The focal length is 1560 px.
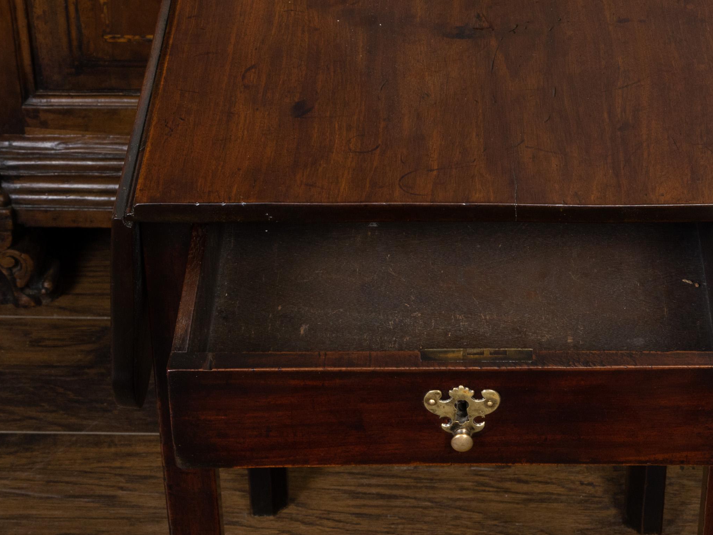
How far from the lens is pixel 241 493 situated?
6.93 ft

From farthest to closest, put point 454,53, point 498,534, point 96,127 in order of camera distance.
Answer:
point 96,127, point 498,534, point 454,53

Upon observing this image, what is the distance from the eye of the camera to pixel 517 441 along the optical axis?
125 centimetres

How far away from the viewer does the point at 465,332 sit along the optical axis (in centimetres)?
132

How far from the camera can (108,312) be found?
2319 millimetres

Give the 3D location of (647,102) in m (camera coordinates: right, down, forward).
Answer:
(0.26, -0.14, 1.35)

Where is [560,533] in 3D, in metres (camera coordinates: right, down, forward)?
(0.26, 0.34, 2.00)

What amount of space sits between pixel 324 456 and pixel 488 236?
0.27 meters

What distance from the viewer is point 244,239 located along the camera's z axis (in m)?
1.41

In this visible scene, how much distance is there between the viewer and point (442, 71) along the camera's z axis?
55.0 inches

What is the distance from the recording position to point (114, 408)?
7.38 ft

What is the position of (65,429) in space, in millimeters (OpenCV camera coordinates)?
(-403, 224, 2219)

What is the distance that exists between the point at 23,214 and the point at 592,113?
1284mm

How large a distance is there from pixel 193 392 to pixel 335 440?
120 mm

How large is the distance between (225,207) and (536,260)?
29 centimetres

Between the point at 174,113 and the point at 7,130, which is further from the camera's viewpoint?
the point at 7,130

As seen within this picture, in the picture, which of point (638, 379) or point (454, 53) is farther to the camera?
point (454, 53)

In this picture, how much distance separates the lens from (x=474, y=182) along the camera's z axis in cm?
128

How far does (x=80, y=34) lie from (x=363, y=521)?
32.7 inches

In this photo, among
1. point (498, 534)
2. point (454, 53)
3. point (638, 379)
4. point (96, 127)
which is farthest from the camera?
point (96, 127)

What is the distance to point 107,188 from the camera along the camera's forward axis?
2.39 metres

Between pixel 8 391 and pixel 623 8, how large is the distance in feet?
3.93

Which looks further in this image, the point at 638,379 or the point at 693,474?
the point at 693,474
